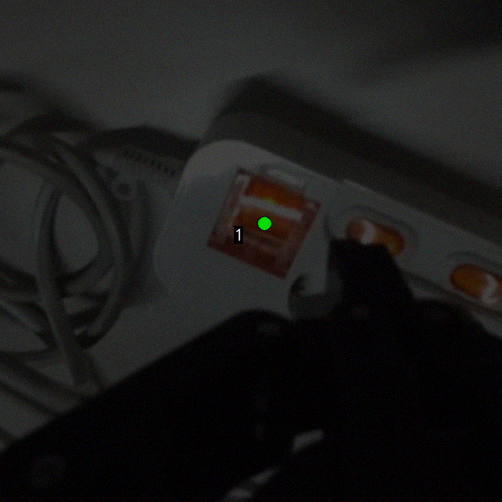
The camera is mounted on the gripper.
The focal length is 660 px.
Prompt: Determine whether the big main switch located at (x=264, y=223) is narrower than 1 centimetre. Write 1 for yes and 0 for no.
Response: 0

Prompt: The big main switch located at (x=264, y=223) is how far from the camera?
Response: Somewhere near 24.1 centimetres.

